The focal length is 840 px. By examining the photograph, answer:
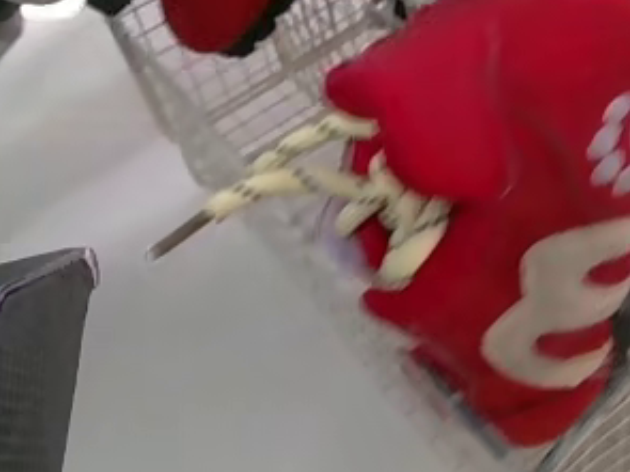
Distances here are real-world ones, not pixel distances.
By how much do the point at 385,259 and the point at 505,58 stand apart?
4.7 centimetres

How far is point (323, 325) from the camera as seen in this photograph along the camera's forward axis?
0.349m

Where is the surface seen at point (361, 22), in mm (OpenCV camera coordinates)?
(24, -108, 421)

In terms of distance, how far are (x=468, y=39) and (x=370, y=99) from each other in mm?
21

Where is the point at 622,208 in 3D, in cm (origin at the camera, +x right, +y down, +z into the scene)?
(5.8, -0.5, 15.6)

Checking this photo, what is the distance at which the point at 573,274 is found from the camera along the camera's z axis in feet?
0.542

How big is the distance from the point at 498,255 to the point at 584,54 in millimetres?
41

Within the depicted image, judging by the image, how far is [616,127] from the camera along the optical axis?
0.150 m

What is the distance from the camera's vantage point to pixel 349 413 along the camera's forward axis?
12.64 inches

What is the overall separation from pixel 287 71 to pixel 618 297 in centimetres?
27.9

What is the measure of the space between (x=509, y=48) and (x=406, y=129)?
0.90 inches

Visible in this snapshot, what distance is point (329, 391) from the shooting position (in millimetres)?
329

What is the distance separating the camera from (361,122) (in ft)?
0.532

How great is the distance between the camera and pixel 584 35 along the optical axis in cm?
14.7

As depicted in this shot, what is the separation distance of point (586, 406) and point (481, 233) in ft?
0.220

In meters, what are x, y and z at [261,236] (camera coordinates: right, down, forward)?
(-0.025, 0.000, 0.387)

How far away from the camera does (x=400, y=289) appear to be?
0.563ft

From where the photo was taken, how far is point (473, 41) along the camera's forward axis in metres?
0.149
